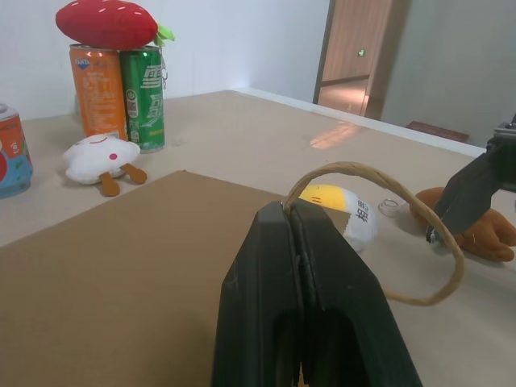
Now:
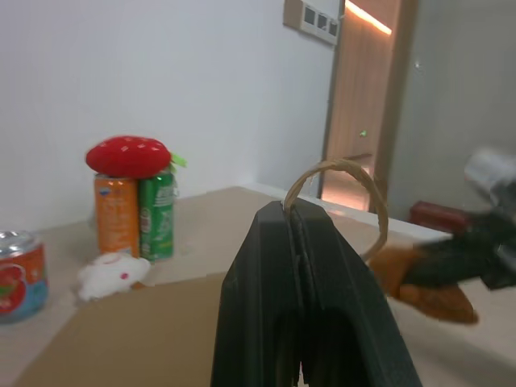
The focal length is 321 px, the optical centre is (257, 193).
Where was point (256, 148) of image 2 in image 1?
[250, 48]
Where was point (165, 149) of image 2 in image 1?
[149, 16]
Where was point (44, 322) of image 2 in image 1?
[31, 198]
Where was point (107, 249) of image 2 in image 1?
[93, 132]
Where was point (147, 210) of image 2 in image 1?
[134, 91]
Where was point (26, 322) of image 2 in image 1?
[11, 198]
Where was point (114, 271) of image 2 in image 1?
[101, 150]
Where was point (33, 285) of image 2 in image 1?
[14, 159]
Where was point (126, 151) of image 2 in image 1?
[104, 12]
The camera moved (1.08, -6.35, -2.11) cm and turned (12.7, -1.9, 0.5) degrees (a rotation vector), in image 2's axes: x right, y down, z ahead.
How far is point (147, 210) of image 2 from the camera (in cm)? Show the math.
Same point in image 1: (134, 91)
Lens distortion: small
Without the rotation = (134, 91) rotated by (-12.7, 1.9, -0.5) degrees = (151, 167)
Shift in y = 167 - 210 = -43 px
Pixels from centre = 167 - 193 = -26 px
Depth = (focal length * move down - pixels from centre * move ahead) / shift = (321 * (-6.35) - (-26) * (-2.11)) / (-43) = (-2038.35 - 54.86) / (-43) = -2093.21 / (-43) = 48.7 cm
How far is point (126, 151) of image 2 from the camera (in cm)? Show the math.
Same point in image 1: (104, 12)
Lens distortion: small
Without the rotation = (104, 12) rotated by (-12.7, 1.9, -0.5) degrees = (129, 100)
Shift in y = 100 - 151 = -51 px
Pixels from centre = 100 - 193 = -93 px
Depth = (focal length * move down - pixels from centre * move ahead) / shift = (321 * (-6.35) - (-93) * (-2.11)) / (-51) = (-2038.35 - 196.23) / (-51) = -2234.58 / (-51) = 43.8 cm
